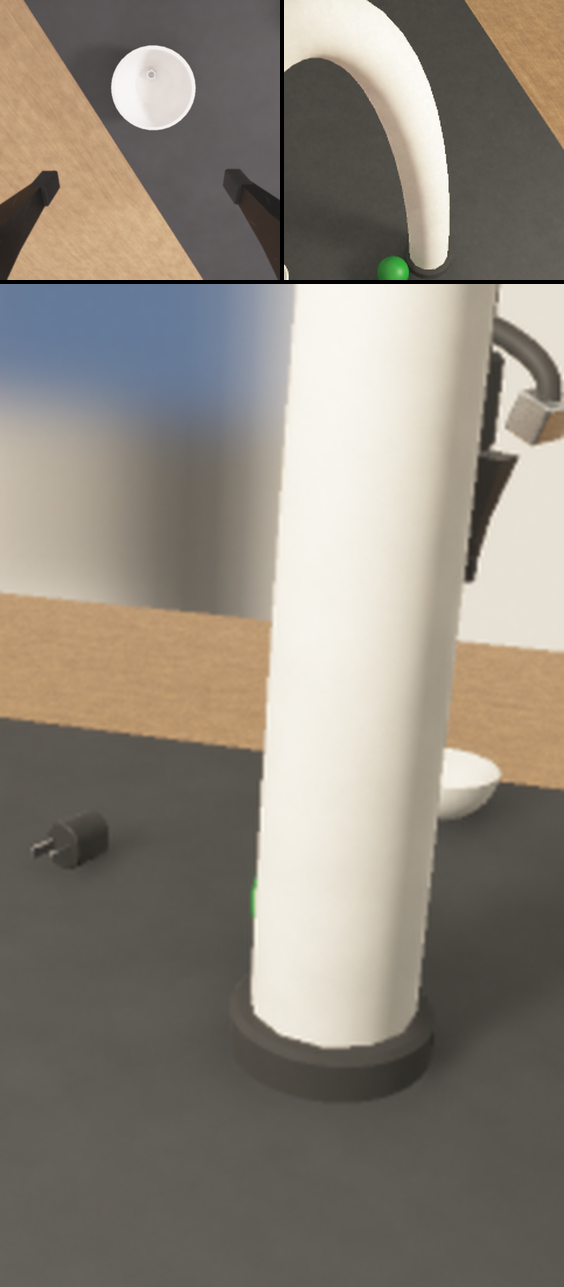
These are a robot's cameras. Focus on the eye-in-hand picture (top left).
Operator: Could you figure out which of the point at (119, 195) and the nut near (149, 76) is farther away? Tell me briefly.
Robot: That's the point at (119, 195).
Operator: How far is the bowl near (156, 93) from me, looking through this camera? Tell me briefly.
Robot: Somewhere near 0.242 m.
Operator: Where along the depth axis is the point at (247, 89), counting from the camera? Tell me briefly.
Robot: Estimated at 0.232 m.
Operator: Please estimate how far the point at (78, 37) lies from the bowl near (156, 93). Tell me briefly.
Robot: Around 0.101 m, point to point.
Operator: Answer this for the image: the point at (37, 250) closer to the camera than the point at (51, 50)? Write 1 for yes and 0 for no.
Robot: 0
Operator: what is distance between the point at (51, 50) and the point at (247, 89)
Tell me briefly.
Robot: Approximately 1.064 m.
